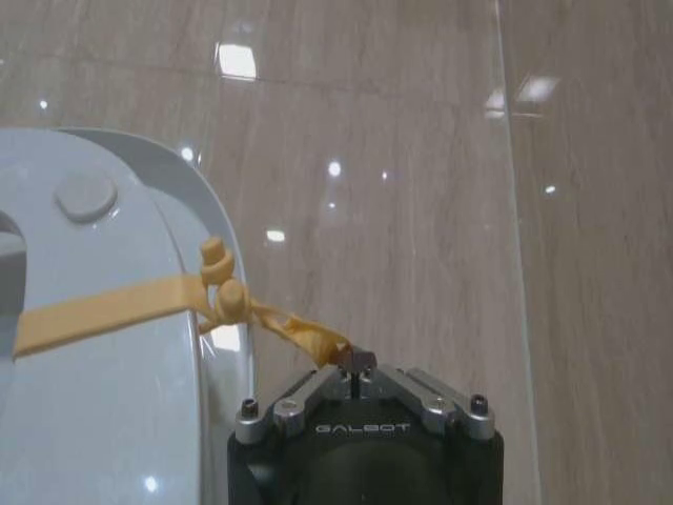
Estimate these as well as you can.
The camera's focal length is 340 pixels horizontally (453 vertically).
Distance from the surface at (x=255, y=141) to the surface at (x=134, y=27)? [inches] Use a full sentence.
The actual distance between the surface at (x=134, y=27) and the surface at (x=255, y=141) is close to 15.8 inches.
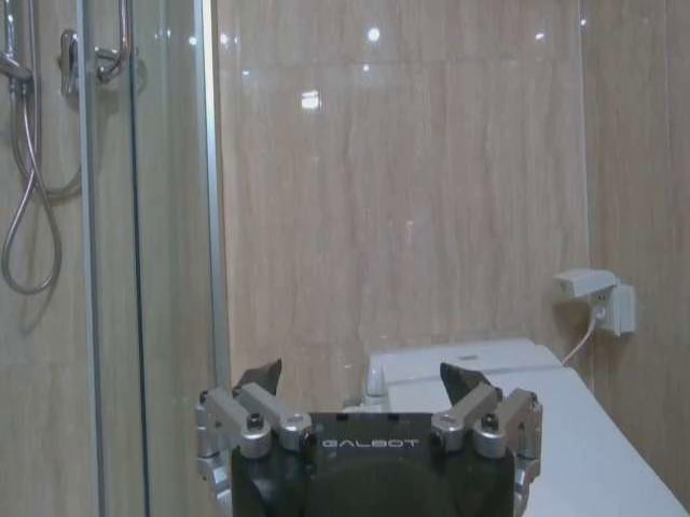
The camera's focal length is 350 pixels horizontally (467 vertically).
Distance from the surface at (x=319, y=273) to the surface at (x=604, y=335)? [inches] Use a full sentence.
The actual distance between the surface at (x=604, y=335) and the surface at (x=319, y=273) is close to 31.4 inches.
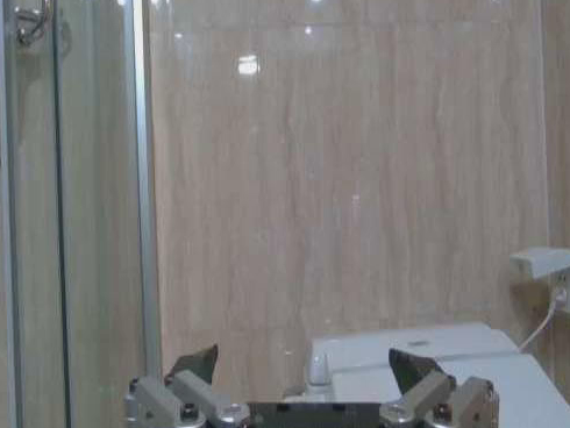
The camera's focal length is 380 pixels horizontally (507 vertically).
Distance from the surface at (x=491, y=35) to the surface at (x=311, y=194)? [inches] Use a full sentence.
The actual distance between the surface at (x=311, y=194) and the surface at (x=491, y=35) is close to 23.4 inches.
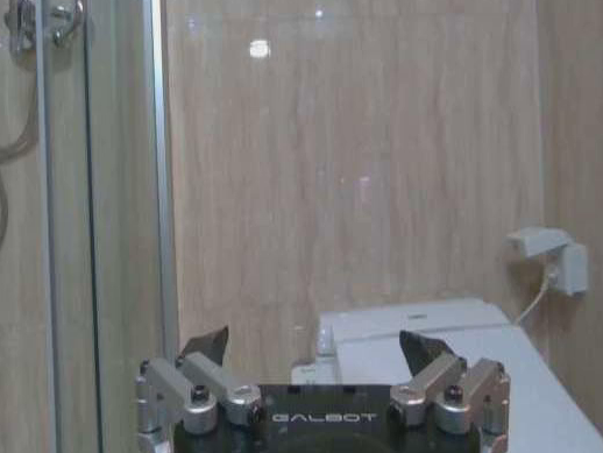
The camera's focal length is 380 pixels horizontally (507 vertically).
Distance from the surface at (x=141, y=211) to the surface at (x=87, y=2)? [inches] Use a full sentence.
The actual distance between the surface at (x=87, y=2) and the surface at (x=141, y=211) is close to 13.0 inches.
